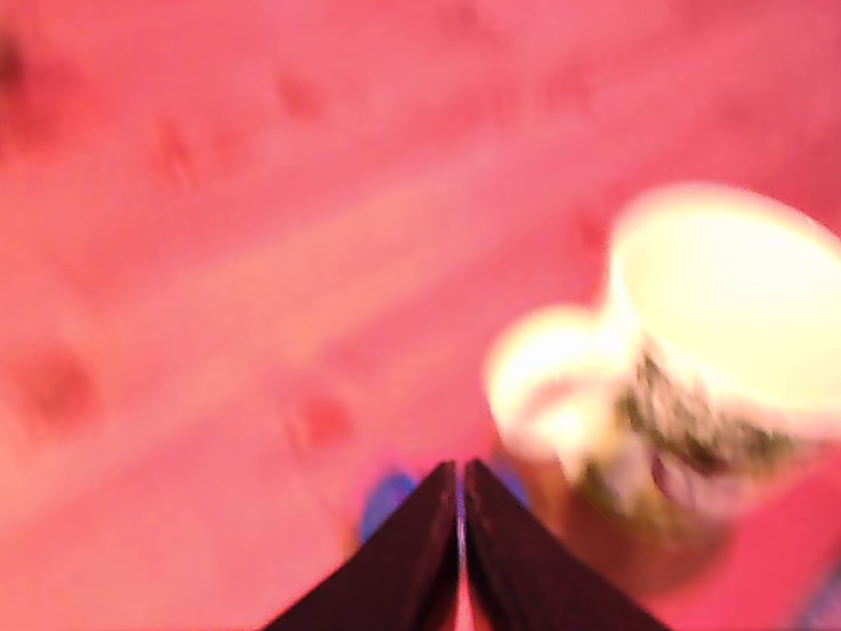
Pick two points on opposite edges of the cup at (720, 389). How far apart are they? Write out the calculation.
Physical span: about 7.0 cm
Opposite edges: (607, 279), (799, 466)
Apparent span = sqrt((799 - 607)^2 + (466 - 279)^2) = 268 px
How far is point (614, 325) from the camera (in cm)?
20.9
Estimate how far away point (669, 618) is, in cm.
23.3
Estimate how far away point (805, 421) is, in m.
0.19
